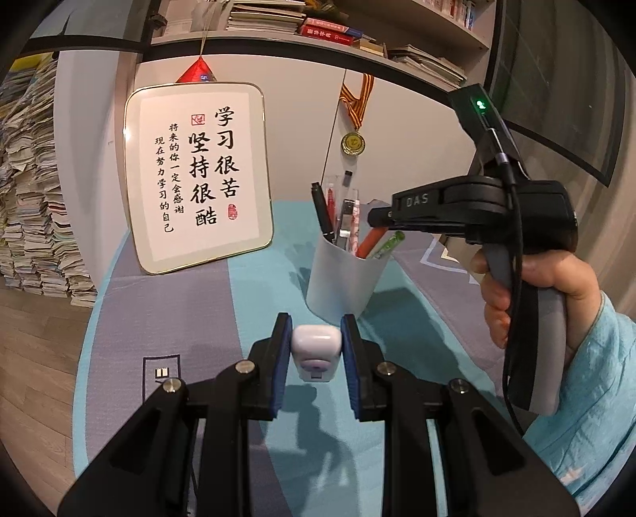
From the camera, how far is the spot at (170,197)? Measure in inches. 9.7 inches or so.
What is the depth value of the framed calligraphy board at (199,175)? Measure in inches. Its depth is about 10.4 inches.
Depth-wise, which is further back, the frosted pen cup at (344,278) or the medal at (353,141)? The farther one is the medal.
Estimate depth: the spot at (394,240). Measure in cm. Looks like 19.5 centimetres.
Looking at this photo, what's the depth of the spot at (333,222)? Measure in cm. Close to 22.9 centimetres.
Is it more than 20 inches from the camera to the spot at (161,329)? No.
